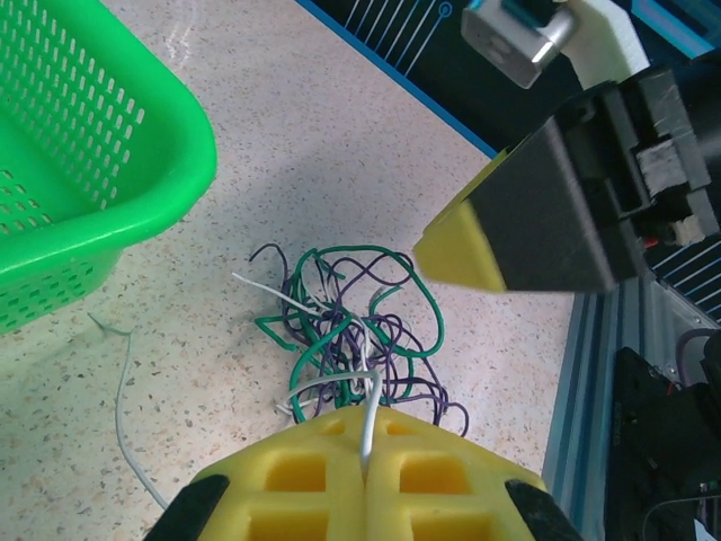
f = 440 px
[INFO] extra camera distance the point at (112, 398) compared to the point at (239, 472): 13.6 cm
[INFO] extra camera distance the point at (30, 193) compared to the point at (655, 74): 10.3 cm
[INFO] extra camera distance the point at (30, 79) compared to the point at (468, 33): 4.6 cm
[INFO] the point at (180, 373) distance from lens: 22.2 cm
